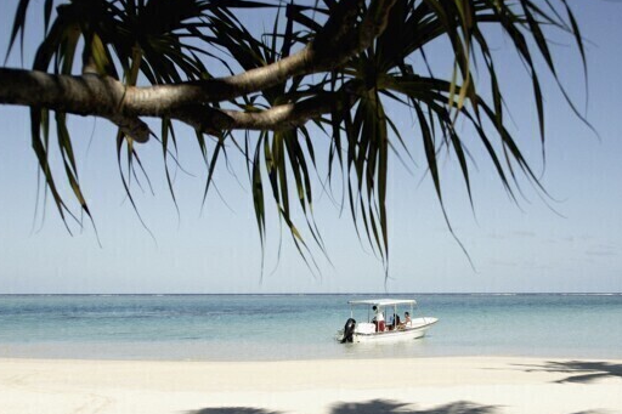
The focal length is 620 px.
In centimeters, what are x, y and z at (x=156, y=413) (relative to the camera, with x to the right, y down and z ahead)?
(-198, 275, 839)

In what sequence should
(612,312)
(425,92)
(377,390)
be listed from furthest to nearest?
(612,312), (377,390), (425,92)

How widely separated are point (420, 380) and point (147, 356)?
11698 millimetres

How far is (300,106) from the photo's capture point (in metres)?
2.82

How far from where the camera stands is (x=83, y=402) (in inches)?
373

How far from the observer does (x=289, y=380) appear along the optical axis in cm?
1258

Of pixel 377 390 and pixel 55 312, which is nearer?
pixel 377 390

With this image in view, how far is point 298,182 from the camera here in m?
3.01

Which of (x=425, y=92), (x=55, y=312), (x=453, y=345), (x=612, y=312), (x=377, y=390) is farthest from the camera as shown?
(x=55, y=312)

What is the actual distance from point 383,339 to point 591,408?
17075 millimetres

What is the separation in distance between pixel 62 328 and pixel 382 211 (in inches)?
1655

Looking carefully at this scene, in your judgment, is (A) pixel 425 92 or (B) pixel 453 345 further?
(B) pixel 453 345

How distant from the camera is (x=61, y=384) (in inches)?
483

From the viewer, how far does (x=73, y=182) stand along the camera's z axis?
106 inches

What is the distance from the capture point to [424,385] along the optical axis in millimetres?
10968

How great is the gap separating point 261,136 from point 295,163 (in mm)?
186

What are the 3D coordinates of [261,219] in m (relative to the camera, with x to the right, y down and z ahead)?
(-0.20, 0.08, 3.04)

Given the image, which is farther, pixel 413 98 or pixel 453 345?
pixel 453 345

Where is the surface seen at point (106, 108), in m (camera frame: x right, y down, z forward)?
(-0.66, -0.31, 2.38)

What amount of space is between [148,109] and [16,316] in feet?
211

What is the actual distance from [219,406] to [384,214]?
697 cm

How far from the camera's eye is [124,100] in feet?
7.94

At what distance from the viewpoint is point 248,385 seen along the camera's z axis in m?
12.0
